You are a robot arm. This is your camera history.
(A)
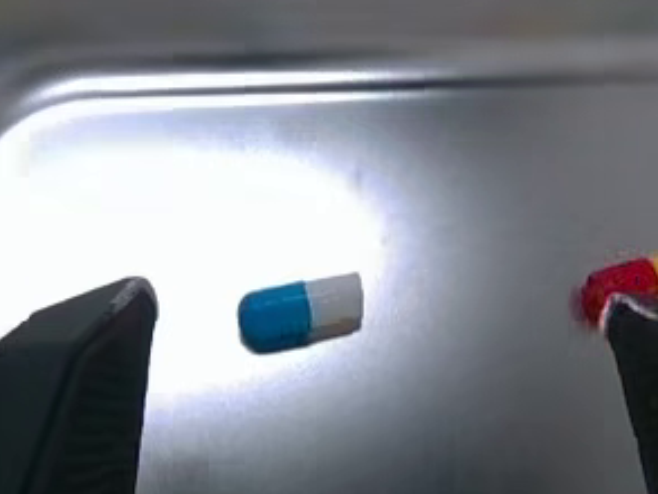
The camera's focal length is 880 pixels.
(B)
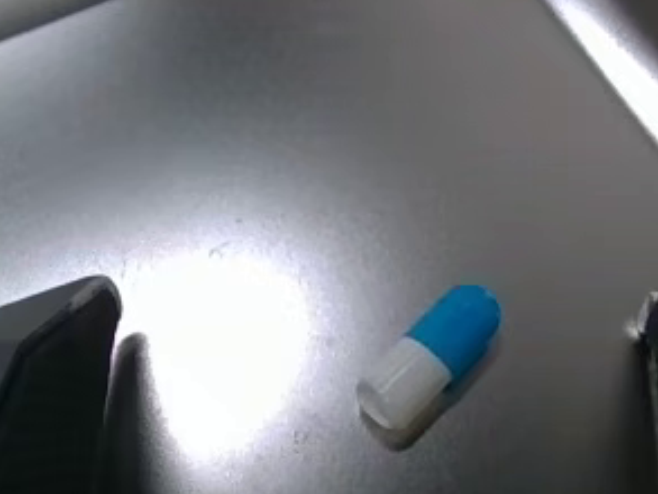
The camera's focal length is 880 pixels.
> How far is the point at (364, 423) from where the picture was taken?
0.102 metres
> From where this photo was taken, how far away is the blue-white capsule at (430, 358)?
0.100 metres
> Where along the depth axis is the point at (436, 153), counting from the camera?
0.119 metres
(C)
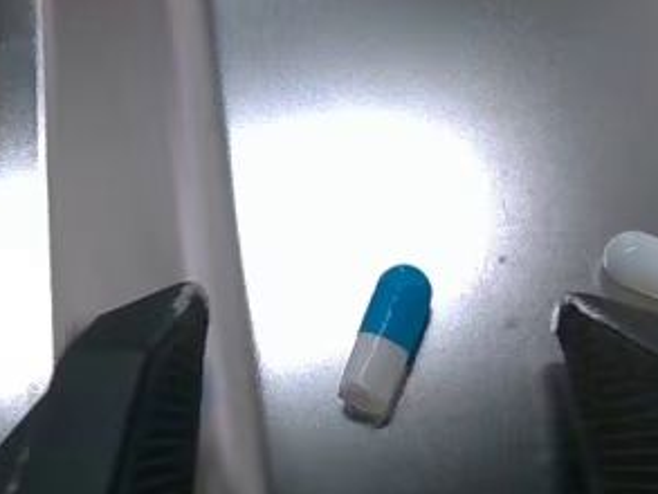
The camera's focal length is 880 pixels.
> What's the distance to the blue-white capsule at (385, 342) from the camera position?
0.108 metres
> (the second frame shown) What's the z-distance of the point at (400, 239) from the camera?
0.113 metres
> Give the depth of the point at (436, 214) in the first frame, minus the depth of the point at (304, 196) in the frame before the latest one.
0.034 metres
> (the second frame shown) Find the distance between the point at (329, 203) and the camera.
0.116 metres
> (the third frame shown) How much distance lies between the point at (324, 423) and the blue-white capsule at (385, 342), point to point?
0.013 metres
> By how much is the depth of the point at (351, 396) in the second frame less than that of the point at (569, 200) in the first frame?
0.050 metres
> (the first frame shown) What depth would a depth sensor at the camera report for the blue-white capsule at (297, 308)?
0.141 metres
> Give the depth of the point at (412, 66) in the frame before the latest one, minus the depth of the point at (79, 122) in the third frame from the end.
-0.025 metres
